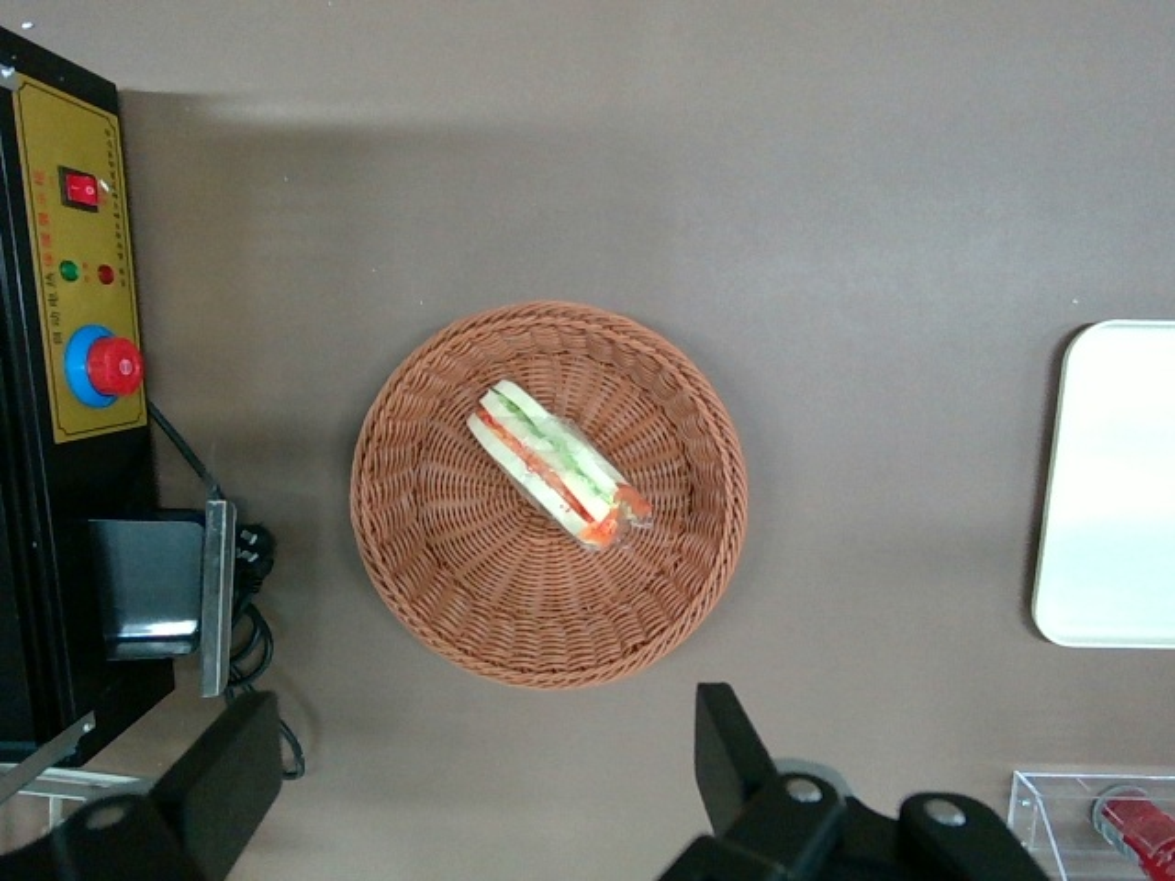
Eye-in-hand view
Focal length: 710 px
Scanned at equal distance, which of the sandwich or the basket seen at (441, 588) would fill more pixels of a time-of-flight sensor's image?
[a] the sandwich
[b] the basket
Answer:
b
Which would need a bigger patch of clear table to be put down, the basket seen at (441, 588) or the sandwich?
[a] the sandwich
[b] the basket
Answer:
b
